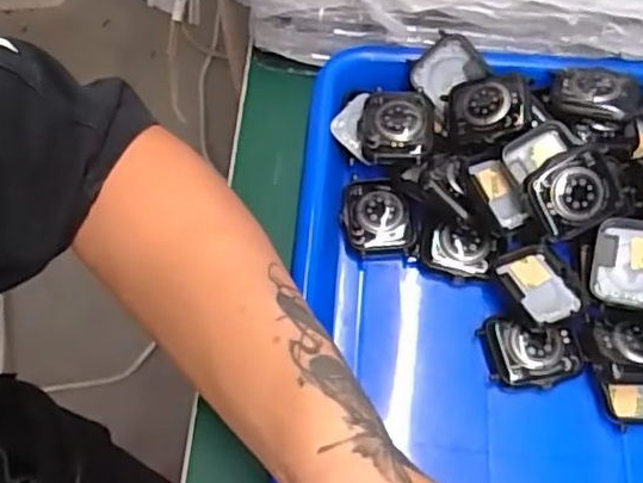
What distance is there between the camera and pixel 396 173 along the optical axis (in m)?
0.37

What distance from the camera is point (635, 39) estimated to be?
1.218 feet

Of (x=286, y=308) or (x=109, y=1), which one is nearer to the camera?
(x=286, y=308)

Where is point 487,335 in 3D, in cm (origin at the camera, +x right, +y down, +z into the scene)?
(8.0, 4.5, 34.1)

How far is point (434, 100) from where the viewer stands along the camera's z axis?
38.7 cm

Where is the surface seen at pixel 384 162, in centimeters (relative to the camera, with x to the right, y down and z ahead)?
(3.3, -4.1, 36.9)

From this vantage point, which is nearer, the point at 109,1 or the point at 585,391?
the point at 585,391

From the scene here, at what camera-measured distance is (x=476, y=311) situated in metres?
0.35

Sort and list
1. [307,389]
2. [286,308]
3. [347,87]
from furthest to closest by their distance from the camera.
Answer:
[347,87] → [286,308] → [307,389]

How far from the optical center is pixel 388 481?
0.697 ft

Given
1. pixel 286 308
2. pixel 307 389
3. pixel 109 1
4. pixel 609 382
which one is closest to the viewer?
pixel 307 389

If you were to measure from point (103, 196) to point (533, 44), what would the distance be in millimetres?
240

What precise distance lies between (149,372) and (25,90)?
2.819 ft

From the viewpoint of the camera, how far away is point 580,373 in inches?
13.06

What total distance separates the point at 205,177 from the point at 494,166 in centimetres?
14.5

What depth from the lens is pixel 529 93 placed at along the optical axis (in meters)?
0.37

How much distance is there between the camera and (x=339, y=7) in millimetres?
381

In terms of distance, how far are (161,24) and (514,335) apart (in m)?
1.22

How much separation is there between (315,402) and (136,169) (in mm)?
152

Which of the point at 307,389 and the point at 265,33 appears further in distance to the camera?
the point at 265,33

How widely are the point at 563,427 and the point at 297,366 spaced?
0.15m

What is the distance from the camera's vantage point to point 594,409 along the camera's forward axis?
0.33 metres

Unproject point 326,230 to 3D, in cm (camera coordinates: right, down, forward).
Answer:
(0.3, -0.6, 37.6)
